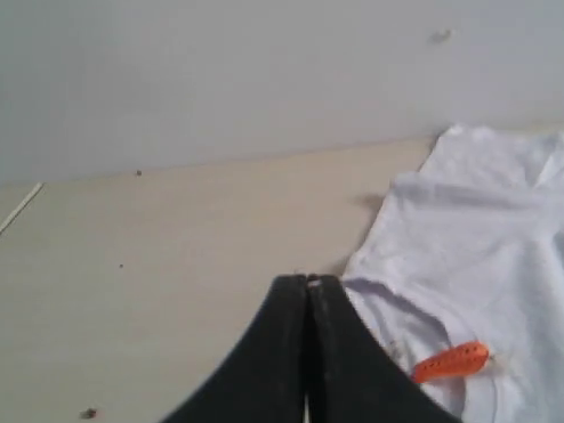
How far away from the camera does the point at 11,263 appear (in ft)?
1.863

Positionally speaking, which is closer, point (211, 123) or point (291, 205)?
point (291, 205)

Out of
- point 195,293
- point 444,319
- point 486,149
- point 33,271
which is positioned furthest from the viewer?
point 486,149

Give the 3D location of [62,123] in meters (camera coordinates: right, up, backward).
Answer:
(-0.261, 0.105, -0.676)

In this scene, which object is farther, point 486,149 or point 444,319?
point 486,149

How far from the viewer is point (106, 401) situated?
0.395 metres

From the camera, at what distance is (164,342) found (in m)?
0.437

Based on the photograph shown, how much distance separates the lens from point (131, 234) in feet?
1.920

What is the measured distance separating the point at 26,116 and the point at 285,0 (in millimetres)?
333

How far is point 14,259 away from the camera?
574mm

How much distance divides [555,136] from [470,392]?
40.4 centimetres

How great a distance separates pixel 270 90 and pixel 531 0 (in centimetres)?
30.8

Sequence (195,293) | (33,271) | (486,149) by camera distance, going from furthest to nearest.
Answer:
(486,149) → (33,271) → (195,293)

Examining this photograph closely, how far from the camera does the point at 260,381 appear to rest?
7.9cm

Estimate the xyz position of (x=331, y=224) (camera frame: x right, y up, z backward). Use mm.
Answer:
(49, -12, -549)

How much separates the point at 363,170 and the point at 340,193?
2.17 inches

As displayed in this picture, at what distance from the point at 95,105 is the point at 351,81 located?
30.2 centimetres

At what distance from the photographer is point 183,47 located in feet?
2.050

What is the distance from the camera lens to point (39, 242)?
59.7 cm

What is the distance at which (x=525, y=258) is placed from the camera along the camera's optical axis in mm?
452

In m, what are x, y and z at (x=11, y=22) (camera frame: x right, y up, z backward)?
(-0.290, 0.204, -0.607)

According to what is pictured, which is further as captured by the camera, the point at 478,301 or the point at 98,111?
the point at 98,111

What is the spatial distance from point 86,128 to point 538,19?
538 mm
